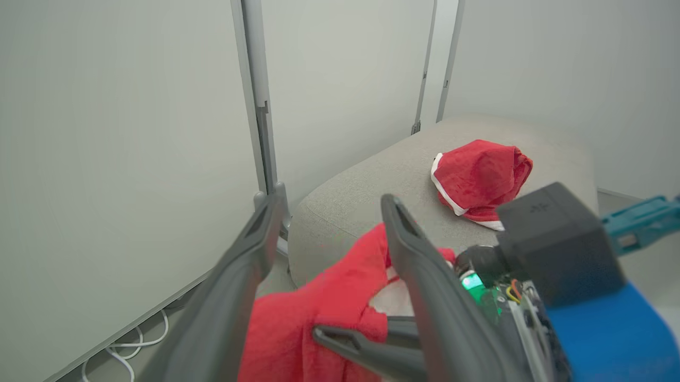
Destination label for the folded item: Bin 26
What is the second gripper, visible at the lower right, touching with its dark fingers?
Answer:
It is touching a piece of red fabric.
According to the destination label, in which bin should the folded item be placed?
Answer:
Bin 26
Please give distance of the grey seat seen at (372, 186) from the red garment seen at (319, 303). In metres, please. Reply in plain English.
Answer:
Somewhere around 0.445 m.
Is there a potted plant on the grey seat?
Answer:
No, there is no potted plant on the grey seat.
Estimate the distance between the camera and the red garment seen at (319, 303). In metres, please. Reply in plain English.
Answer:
Depth: 0.154 m.
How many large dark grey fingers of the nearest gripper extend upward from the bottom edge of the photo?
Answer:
Two fingers
